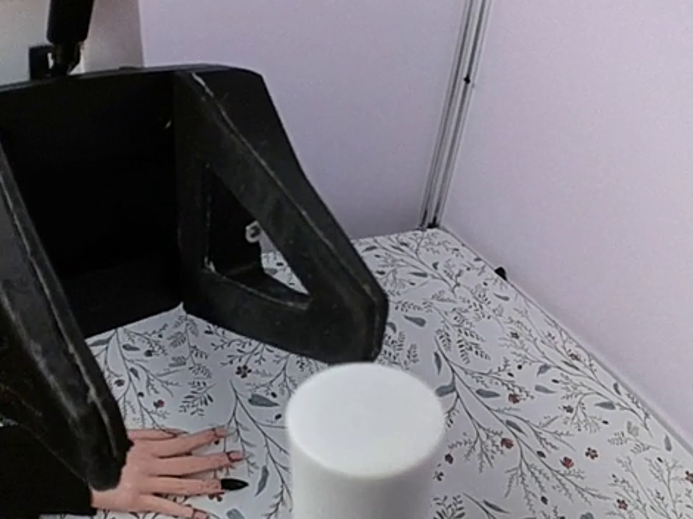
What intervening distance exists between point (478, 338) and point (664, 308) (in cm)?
25.8

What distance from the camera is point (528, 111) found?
72.9 cm

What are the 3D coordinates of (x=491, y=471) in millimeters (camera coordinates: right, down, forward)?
(150, 216, 470)

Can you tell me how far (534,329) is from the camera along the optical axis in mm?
691

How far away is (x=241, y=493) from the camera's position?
0.417 meters

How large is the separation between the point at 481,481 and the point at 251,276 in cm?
42.9

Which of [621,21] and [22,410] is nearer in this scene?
[22,410]

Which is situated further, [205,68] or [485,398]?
[485,398]

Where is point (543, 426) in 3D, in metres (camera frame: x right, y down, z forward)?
(0.229, 0.191, 0.529)

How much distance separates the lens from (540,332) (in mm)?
684

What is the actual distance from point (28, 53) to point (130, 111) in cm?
3.7

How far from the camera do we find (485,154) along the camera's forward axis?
2.727 ft

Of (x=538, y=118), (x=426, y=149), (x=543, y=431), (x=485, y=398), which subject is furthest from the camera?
(x=426, y=149)

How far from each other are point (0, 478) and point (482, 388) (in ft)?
1.731

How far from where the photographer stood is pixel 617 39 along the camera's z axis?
566mm

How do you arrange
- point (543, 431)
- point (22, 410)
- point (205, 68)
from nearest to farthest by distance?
point (22, 410) < point (205, 68) < point (543, 431)

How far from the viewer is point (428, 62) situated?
0.801m

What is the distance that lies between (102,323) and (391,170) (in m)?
0.797

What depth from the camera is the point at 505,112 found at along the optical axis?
77.4 cm

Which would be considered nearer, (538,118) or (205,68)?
(205,68)

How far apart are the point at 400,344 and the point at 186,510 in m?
0.340

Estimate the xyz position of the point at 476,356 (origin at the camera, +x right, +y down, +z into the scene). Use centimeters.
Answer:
(16.9, 12.4, 62.7)

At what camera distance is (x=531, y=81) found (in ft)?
2.343
